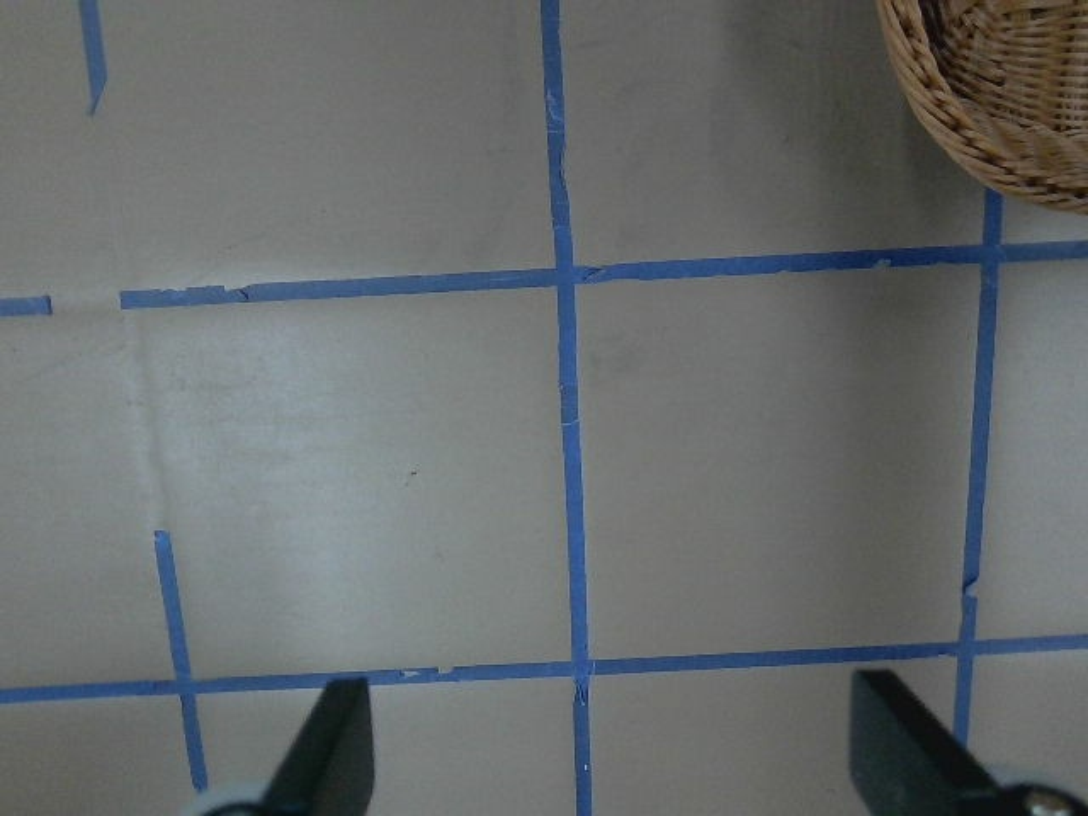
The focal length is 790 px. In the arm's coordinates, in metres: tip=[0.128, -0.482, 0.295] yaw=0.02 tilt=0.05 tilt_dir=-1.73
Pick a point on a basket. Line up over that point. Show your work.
Basket: pixel (991, 72)
Going straight down, the gripper lands at: (574, 437)
Error right in the image ~ 0.217 m
Error up in the image ~ 0.194 m
Image right, in the arm's axes = (cos(yaw), sin(yaw)) = (cos(0.02), sin(0.02)) = (1.000, 0.020)
Image up, in the arm's axes = (-sin(yaw), cos(yaw)) = (-0.020, 1.000)
Move = error right * image right + error up * image up = 0.217 * (1.000, 0.020) + 0.194 * (-0.020, 1.000) = (0.213, 0.198) m
New position = tip + move = (0.128, -0.482) + (0.213, 0.198) = (0.341, -0.284) m
Length of the move = sqrt(0.213**2 + 0.198**2) = 0.291 m
Lined up before moving (within 0.02 m)? 0.291 >= 0.02, so no
